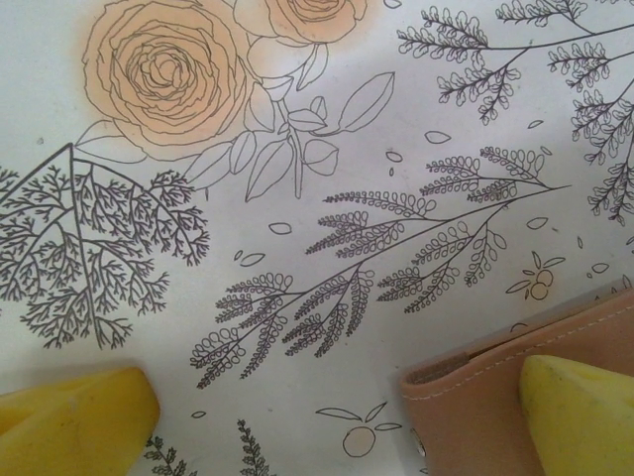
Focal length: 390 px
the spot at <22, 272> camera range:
8.7 cm.
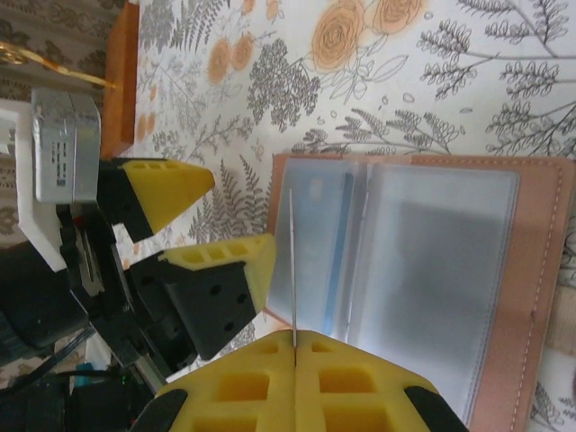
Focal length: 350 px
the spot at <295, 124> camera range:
22.6 cm.
